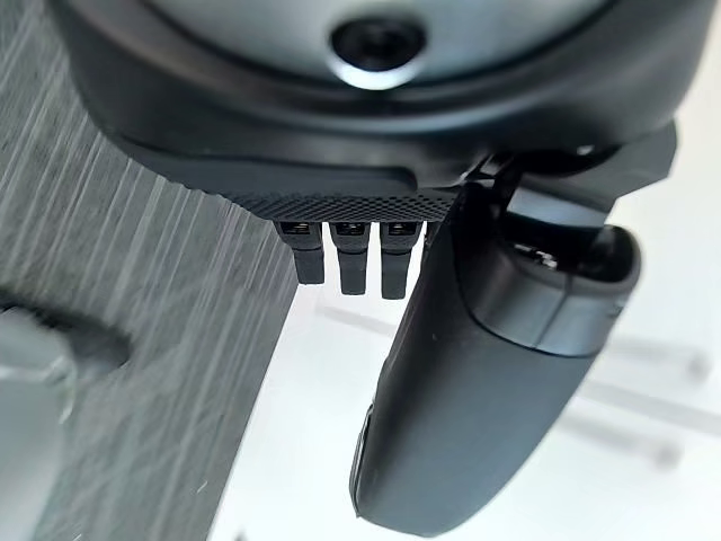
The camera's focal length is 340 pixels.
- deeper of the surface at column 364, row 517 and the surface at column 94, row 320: surface at column 94, row 320
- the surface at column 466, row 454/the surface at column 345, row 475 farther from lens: surface at column 345, row 475
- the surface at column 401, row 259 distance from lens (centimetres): 16.3
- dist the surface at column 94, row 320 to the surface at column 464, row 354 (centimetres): 60.6
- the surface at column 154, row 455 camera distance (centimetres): 57.9
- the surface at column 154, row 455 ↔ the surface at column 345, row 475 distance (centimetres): 38.3
